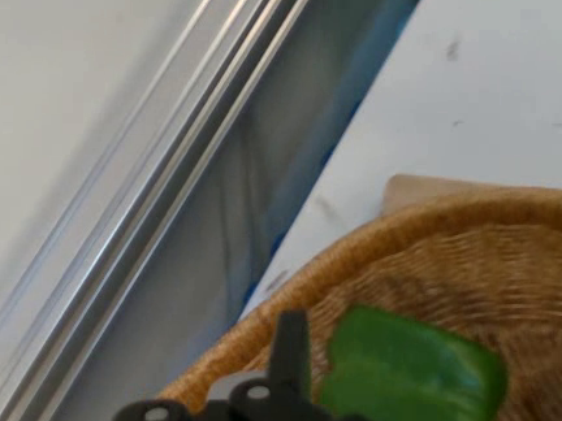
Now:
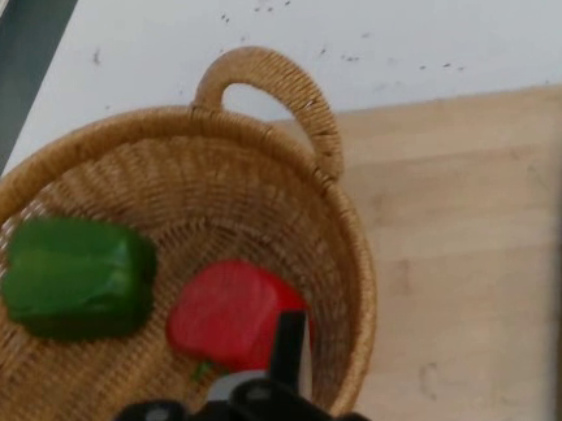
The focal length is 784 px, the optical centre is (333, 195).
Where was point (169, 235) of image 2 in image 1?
[524, 344]
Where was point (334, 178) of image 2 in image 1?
out of view
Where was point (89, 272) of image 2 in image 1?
[431, 408]
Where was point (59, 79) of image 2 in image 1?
[402, 72]
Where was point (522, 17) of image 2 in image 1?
out of view
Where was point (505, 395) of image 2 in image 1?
out of view
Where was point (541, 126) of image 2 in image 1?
out of view
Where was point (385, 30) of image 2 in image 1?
out of view
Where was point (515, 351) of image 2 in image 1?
out of view
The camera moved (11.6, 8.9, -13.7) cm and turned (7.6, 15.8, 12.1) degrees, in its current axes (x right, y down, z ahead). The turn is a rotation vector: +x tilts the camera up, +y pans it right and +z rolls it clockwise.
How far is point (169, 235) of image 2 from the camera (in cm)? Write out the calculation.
Match in image 1: (524, 344)
Lens distortion: small
Corrected for the turn = (524, 344) rotated by (-7.6, -15.8, -12.1) degrees = (346, 427)
Parallax in y = 427 - 235 = 192 px
Pixels from centre = 427 - 195 = 232 px
Depth = (focal length * move down - pixels from centre * move ahead) / parallax = (784 * 8.9 - 232 * (-13.7)) / 192 = (6977.6 - (-3178.4)) / 192 = 10156 / 192 = 52.9 cm
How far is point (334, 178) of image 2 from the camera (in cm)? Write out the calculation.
Match in image 1: out of view, so can't triangulate
Estimated depth: about 44.8 cm
